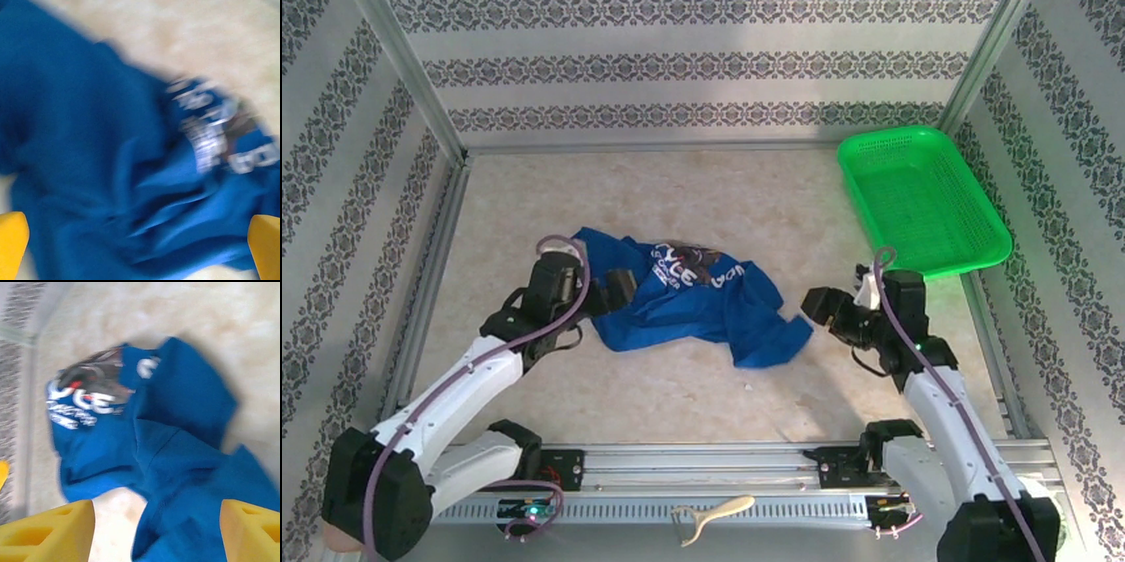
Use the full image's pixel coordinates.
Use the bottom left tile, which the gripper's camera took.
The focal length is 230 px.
To be in line with the shirt at (185, 457), the fingertips should slide 1.0 in to the right.
The approach-axis offset between the TCP and the shirt at (185, 457) is 3.7 in.
